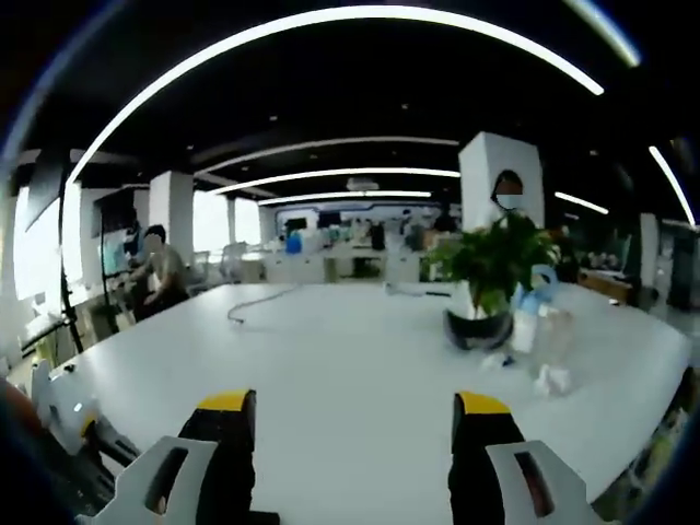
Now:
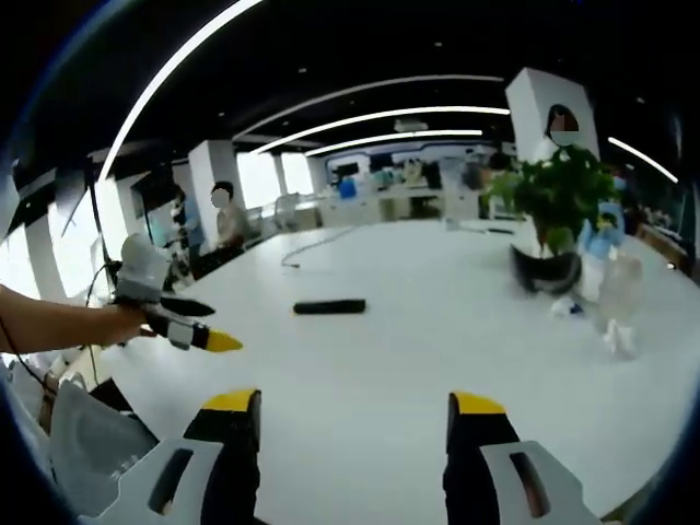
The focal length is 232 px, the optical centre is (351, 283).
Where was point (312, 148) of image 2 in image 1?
[266, 197]
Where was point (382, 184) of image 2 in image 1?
[328, 241]
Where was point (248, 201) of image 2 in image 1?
[196, 244]
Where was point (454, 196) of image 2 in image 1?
[396, 258]
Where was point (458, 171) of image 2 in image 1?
[403, 232]
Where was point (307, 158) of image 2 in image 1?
[260, 207]
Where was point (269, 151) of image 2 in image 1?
[225, 194]
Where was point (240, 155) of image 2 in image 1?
[197, 193]
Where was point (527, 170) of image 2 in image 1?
[467, 239]
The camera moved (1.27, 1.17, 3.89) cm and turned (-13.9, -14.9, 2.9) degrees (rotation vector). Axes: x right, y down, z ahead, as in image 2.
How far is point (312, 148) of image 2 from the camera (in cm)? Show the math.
Match in image 1: (266, 197)
Lens distortion: too large to triangulate
Depth by eye ≈ 453.1 cm
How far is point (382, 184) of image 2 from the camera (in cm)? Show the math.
Match in image 1: (328, 241)
Lens distortion: too large to triangulate
Depth by eye ≈ 347.6 cm
